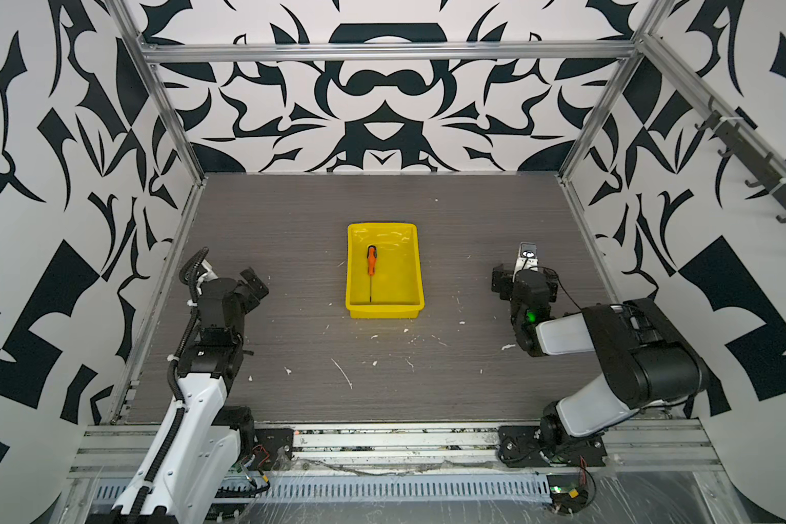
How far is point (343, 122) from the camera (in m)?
1.146
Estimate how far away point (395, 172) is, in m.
1.263
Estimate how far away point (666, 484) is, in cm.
71.5
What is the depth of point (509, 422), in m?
0.788
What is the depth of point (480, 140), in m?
1.192
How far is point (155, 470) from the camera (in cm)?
44.4
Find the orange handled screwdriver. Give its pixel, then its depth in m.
(371, 254), 1.019 m
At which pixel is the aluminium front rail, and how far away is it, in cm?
(642, 447), 76.9 cm
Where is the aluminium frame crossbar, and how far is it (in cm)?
(146, 51), 93.3 cm
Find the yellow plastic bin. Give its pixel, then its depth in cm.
(383, 277), 99.6 cm
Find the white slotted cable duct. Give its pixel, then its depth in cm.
(472, 488), 71.6 cm
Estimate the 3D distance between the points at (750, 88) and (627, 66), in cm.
30.4
